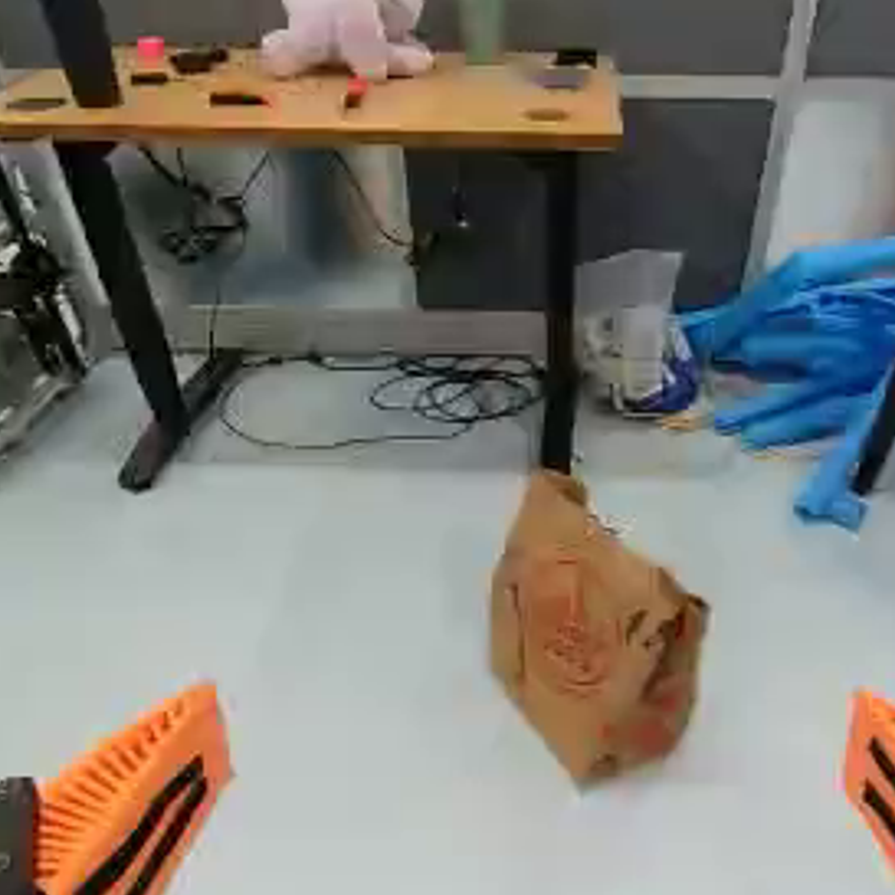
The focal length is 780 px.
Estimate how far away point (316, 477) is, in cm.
168.8
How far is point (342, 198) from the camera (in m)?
1.824
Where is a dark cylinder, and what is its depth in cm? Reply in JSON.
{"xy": [73, 40], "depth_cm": 118.8}
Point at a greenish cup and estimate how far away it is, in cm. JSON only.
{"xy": [486, 8], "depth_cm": 141.0}
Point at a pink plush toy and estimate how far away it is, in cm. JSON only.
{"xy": [352, 14], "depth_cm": 130.5}
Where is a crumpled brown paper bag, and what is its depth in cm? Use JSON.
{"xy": [595, 631], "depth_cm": 108.5}
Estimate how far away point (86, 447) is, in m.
1.758
